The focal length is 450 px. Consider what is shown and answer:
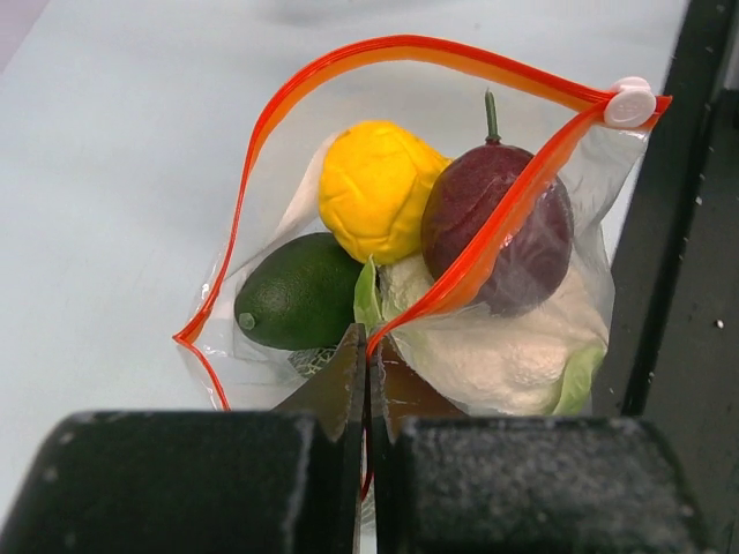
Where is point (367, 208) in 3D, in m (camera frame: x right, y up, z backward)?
(-0.002, 0.028, -0.182)

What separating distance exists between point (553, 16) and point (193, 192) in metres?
0.360

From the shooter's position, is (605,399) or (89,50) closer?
(605,399)

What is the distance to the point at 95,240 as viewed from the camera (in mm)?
423

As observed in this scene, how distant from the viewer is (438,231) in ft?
0.547

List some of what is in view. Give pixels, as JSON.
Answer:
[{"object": "bag", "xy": [595, 290]}, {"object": "orange-red zipper", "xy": [348, 59]}]

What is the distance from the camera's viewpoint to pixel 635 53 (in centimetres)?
36.8

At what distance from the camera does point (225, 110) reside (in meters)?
0.436

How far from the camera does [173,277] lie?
15.51 inches

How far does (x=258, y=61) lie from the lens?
0.445m

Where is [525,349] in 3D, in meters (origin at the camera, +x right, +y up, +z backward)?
(0.054, -0.025, -0.159)

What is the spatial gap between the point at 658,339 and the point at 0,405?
0.532 meters

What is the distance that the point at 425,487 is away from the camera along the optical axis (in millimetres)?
32

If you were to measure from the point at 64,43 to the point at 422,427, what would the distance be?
657 millimetres

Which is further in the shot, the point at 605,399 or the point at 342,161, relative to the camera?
the point at 605,399

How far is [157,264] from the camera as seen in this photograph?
0.401m

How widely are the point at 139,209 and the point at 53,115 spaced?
17.5 centimetres
